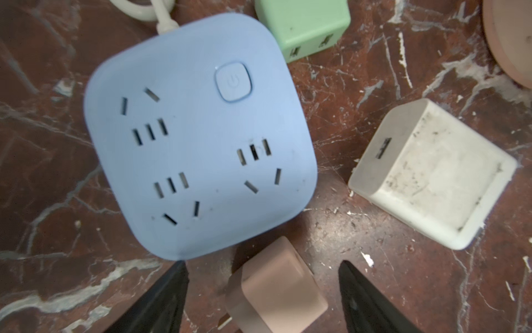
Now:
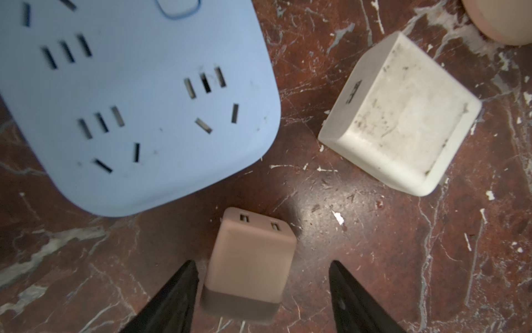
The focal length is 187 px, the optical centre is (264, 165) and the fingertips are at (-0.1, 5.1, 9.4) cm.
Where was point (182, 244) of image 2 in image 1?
[221, 277]
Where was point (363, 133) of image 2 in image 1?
[394, 192]
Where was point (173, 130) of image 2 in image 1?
[226, 191]
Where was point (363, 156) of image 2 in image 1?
[394, 211]
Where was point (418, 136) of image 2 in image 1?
[450, 194]
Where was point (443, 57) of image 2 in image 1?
[474, 106]
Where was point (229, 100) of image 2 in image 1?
[273, 165]
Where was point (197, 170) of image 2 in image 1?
[244, 223]
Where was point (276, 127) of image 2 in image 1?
[313, 187]
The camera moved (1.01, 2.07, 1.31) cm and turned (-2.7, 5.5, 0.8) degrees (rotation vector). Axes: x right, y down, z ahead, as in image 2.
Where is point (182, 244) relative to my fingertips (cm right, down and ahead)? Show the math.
In image 1: (221, 277)
Lens distortion: small, but non-square pixels can throw off triangulation
Depth ≈ 11.3 cm
Right of the camera ≈ -5.0 cm
Down from the camera ≈ 4.4 cm
Offset = (right, down, depth) - fingertips = (-5.0, 4.4, 11.3) - (-0.1, 5.1, 9.4) = (-4.9, -0.7, 1.9) cm
Between the fingers? no
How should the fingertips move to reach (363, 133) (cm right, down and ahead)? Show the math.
In image 1: (394, 192)
Lens distortion: small
With the camera's turn undone = (394, 192) rotated by (2.7, -5.5, -0.8) degrees = (369, 180)
Shift in y = 180 - 133 = 47 px
Pixels from centre = 180 - 165 = 15 px
Depth = (focal length · move down - pixels from centre · move ahead) / shift = (187 · 2.07 - 15 · 1.31) / 47 = (387.09 - 19.65) / 47 = 367.44 / 47 = 7.8 cm
Right of the camera = (x - centre x) · depth / focal length = (363 - 264) · 7.8 / 187 = 4.1 cm
Down from the camera = (y - centre y) · depth / focal length = (133 - 165) · 7.8 / 187 = -1.3 cm
Offset = (right, down, depth) - fingertips = (4.1, -1.3, 7.8) - (-0.1, 5.1, 9.4) = (4.2, -6.4, -1.6) cm
Between the fingers? no
